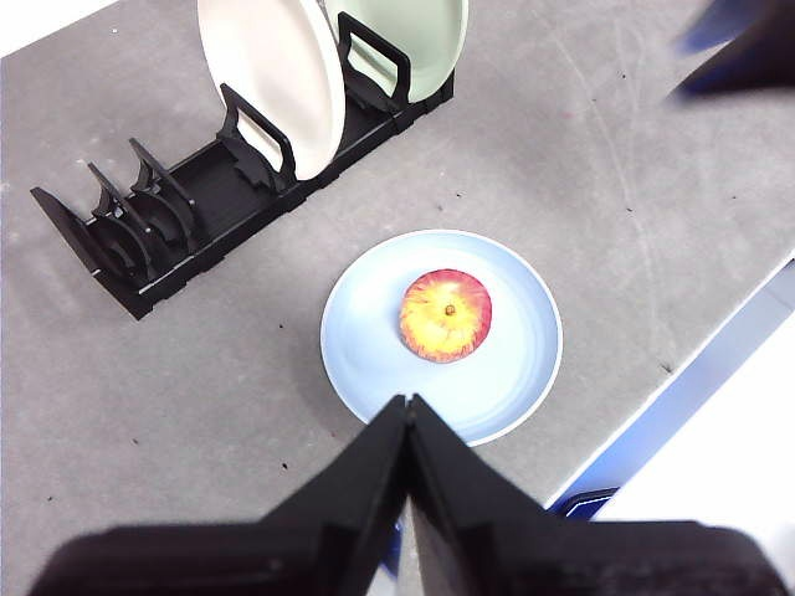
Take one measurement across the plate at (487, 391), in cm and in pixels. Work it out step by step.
True size ≈ 20.1 cm
Edges: (325, 308), (559, 357)
Apparent size = sqrt((559 - 325)^2 + (357 - 308)^2) = 239 px
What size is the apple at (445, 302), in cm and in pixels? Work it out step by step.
True size ≈ 8.1 cm
Edges: (445, 270), (445, 361)
Apparent size = 361 - 270 = 91 px
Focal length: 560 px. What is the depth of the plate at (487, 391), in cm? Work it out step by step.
Distance from the camera = focal length * true size / apparent size = 560 * 20.1 / 239 = 47.1 cm
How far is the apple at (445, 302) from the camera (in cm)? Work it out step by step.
Distance from the camera = focal length * true size / apparent size = 560 * 8.1 / 91 = 49.8 cm
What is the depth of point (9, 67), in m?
0.690
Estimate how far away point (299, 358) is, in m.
0.489
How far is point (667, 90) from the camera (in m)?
0.617
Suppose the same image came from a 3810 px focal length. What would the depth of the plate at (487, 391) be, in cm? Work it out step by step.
Distance from the camera = focal length * true size / apparent size = 3810 * 20.1 / 239 = 320.4 cm
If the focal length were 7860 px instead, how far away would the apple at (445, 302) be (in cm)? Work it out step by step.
Distance from the camera = focal length * true size / apparent size = 7860 * 8.1 / 91 = 699.6 cm
